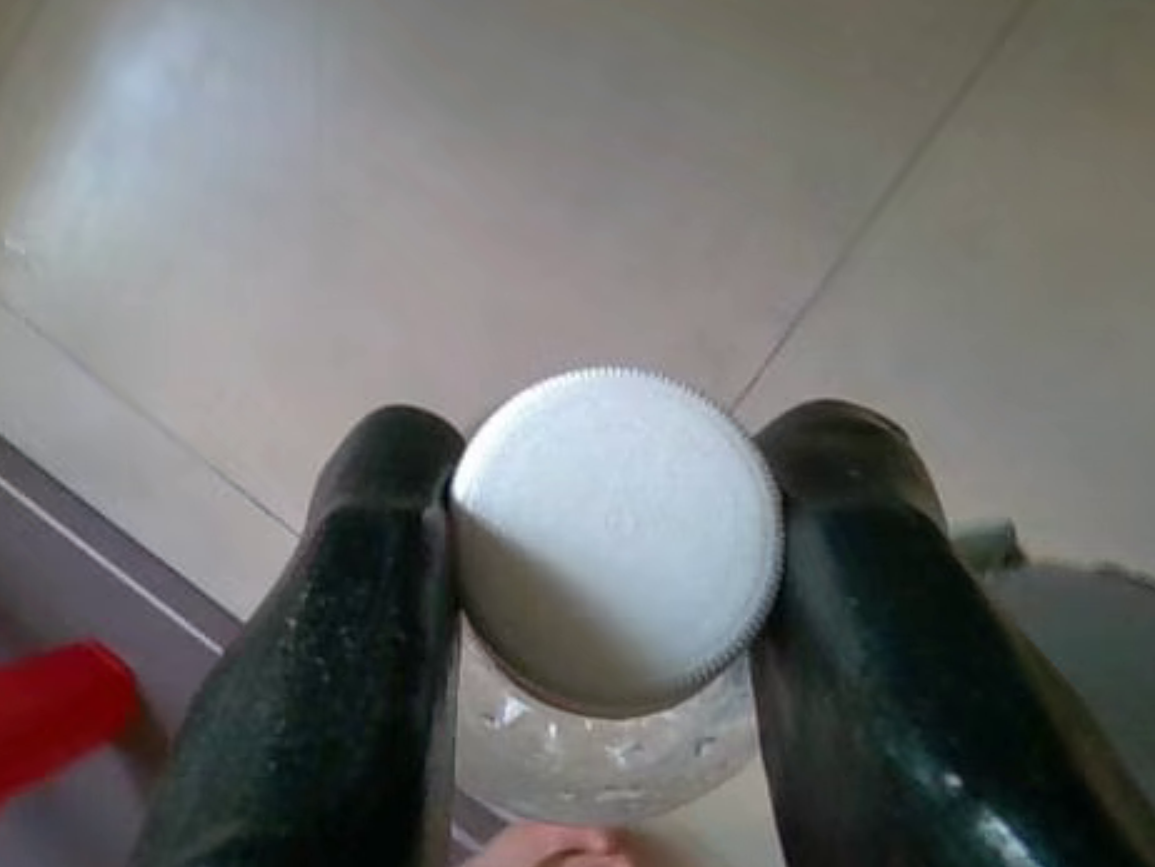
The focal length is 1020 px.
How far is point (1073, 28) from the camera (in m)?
0.58
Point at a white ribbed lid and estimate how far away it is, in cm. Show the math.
Pixel: (616, 505)
Edge pixels: (601, 371), (637, 714)
Apparent size = sqrt((637 - 601)**2 + (714 - 371)**2) = 345 px
Actual size ~ 2.8 cm
Depth = focal length * actual size / apparent size = 1020 * 2.8 / 345 = 8.3 cm
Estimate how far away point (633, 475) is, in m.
0.08
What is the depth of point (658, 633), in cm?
7.8
